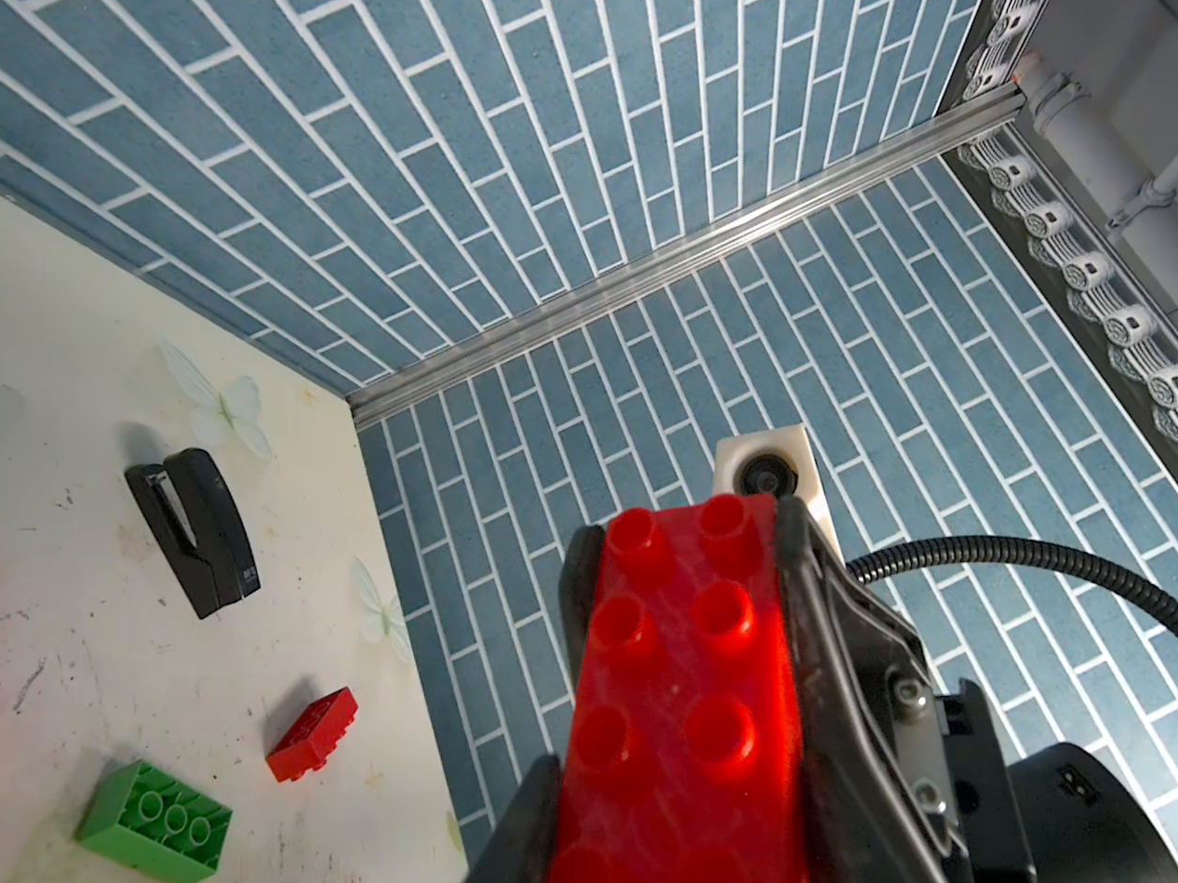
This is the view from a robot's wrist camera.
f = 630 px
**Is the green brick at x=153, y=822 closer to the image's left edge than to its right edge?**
yes

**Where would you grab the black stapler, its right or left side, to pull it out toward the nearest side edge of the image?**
left

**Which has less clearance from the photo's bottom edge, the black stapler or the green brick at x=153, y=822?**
the green brick

